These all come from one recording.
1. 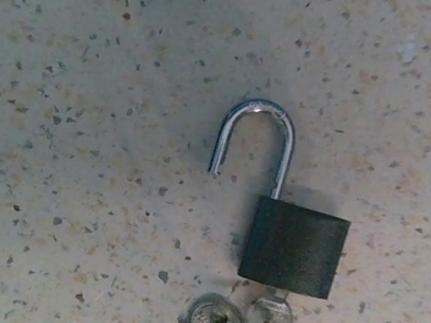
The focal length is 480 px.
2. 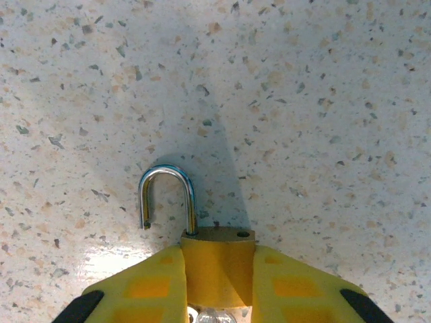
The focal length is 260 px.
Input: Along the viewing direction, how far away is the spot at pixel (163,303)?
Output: 60 millimeters.
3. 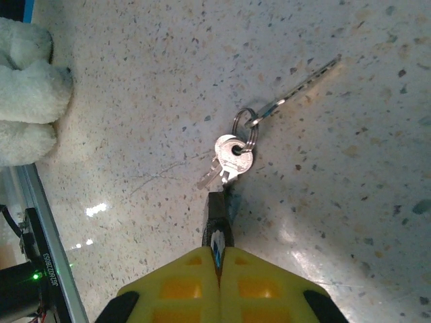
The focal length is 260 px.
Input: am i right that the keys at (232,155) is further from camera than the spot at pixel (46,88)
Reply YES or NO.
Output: NO.
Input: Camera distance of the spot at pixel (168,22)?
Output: 152 millimeters.
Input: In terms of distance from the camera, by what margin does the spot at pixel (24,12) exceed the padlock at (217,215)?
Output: 233 millimeters.
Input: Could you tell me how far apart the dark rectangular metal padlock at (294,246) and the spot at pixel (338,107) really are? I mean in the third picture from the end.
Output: 52 millimeters.
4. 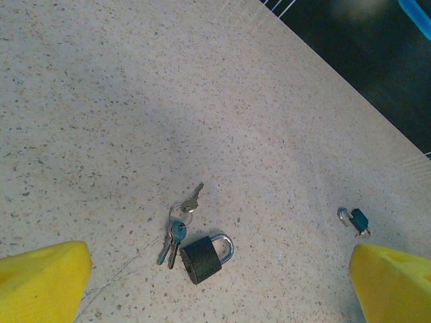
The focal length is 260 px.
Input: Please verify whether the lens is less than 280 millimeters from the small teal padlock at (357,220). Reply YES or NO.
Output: NO.
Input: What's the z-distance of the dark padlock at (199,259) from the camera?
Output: 223 millimeters.
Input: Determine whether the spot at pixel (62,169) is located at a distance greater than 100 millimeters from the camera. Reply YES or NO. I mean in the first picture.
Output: YES.
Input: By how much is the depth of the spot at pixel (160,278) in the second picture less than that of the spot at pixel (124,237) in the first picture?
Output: 88 millimeters.
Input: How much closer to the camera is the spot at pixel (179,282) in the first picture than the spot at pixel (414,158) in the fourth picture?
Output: 441 millimeters.
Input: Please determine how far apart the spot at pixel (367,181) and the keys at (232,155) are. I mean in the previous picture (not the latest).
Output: 55 millimeters.
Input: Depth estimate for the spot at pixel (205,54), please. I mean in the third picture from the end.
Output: 84 millimeters.
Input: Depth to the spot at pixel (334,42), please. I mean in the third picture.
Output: 93 millimeters.
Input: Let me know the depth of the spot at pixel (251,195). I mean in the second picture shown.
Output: 91 millimeters.
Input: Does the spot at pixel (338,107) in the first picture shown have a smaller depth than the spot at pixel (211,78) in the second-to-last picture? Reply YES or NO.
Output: NO.
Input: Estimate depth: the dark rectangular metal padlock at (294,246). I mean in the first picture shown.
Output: 152 millimeters.
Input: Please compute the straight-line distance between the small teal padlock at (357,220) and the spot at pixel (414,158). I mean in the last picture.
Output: 356 millimeters.
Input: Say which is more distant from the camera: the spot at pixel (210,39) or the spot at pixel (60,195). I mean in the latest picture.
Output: The spot at pixel (210,39).
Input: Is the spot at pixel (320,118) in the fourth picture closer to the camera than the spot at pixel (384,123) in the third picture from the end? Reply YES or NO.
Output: NO.
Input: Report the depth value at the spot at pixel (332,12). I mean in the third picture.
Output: 93 millimeters.
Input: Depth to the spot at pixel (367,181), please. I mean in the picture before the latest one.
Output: 89 millimeters.
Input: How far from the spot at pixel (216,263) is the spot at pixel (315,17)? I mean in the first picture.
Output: 92 millimeters.
